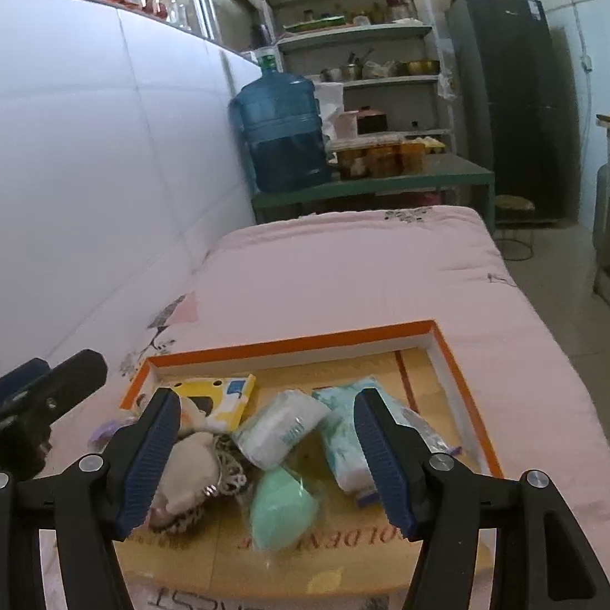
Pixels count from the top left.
Which one's nearer, the green pouch or the yellow packet?
A) the yellow packet
B) the green pouch
=> B
Distance between the white wrapped tissue pack @ x=282, y=427 and the bear @ x=187, y=460 please
A) 4.6 centimeters
B) 3.3 centimeters
C) 6.5 centimeters
=> C
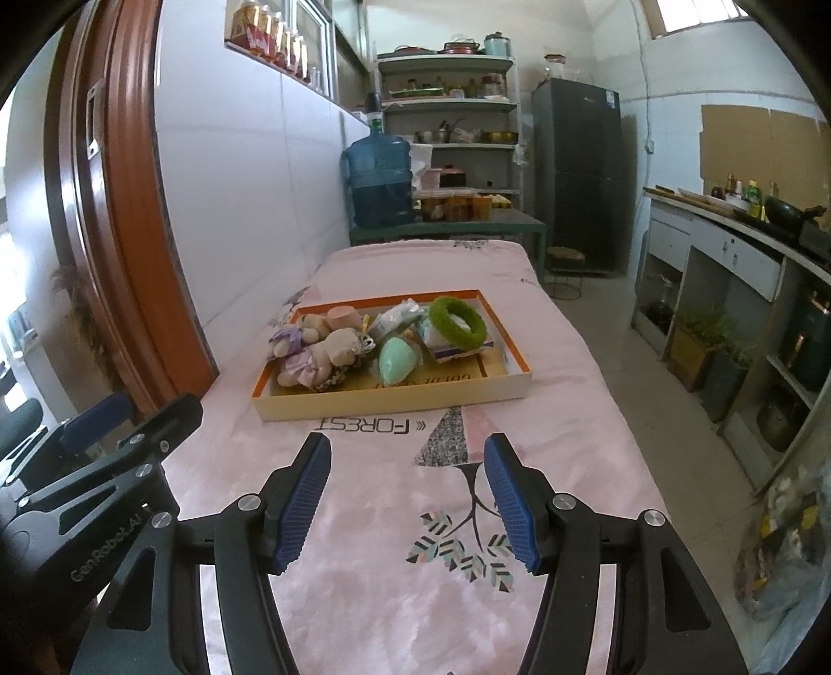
Which one's nearer, the pink tabletop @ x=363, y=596 or the shallow box?
A) the pink tabletop
B) the shallow box
=> A
Distance between the shallow box @ x=394, y=397 and the pink tabletop please
A) 9.0 centimeters
B) 19.2 centimeters
=> B
